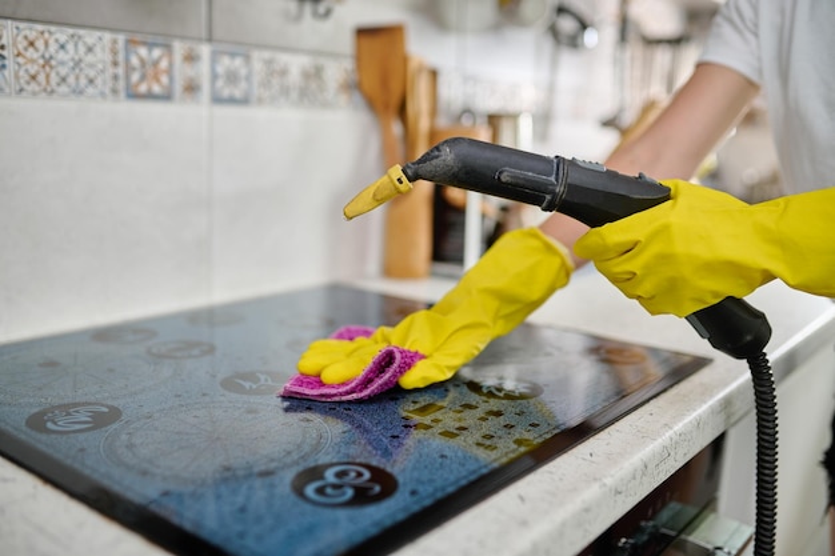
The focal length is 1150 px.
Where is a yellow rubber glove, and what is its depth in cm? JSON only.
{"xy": [458, 314], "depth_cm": 106.5}
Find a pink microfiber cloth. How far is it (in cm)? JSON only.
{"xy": [362, 383], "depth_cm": 96.3}
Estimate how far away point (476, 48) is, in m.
1.626
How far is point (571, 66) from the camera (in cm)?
196.3
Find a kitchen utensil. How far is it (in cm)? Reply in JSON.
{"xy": [418, 204], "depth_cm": 144.0}
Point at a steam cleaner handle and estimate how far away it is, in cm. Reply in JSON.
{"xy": [636, 196], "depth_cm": 92.9}
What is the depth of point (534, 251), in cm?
108.3
